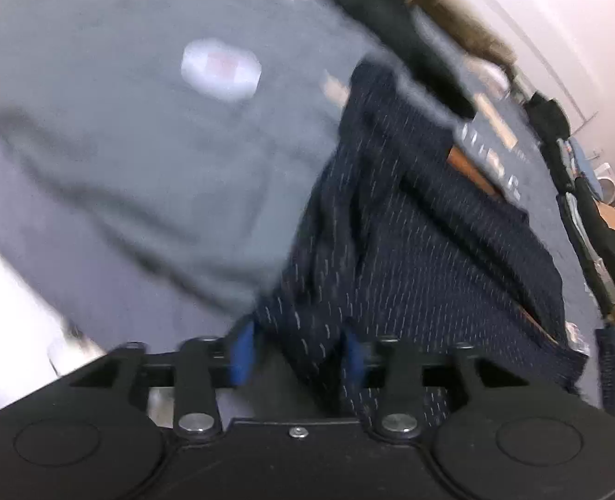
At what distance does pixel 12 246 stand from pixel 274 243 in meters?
0.158

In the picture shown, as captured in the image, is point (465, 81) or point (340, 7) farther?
point (465, 81)

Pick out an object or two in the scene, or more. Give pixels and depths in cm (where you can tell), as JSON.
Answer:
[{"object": "grey bed quilt", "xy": [95, 128], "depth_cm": 17.4}, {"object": "garment", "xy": [418, 230]}]

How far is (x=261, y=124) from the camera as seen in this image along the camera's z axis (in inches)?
10.00

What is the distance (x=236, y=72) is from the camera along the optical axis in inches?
10.52

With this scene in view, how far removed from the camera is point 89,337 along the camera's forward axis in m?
0.143

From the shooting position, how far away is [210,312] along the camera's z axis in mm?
181

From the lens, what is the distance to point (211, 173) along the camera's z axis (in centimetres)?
20.8

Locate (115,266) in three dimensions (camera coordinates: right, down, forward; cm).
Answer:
(-10.0, 1.0, 16.2)

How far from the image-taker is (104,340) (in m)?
0.146

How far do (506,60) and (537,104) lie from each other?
337mm

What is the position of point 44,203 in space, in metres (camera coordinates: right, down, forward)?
(-0.145, -0.025, 0.150)

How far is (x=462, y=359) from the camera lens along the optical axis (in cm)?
8.7

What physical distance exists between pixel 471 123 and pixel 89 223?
27.70 inches

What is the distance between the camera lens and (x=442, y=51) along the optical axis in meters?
0.912

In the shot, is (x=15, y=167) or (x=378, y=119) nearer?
(x=15, y=167)

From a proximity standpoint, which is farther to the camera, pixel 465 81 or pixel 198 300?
pixel 465 81

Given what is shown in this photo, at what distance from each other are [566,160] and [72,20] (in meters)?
1.474
